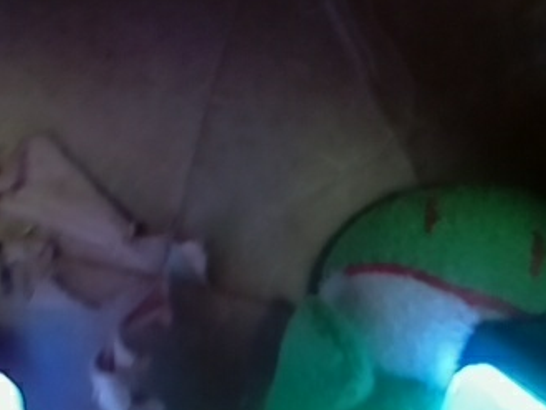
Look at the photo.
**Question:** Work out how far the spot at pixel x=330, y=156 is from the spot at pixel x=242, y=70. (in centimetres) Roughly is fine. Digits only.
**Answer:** 2

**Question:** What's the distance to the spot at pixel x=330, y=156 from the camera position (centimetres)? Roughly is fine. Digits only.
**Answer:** 8

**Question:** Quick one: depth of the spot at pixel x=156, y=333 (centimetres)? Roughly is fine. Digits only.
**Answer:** 7

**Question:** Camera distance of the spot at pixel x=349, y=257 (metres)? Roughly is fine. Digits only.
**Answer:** 0.08

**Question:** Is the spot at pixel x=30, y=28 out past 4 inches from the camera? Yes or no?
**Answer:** no

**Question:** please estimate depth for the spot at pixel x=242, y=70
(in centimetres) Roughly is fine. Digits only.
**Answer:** 8

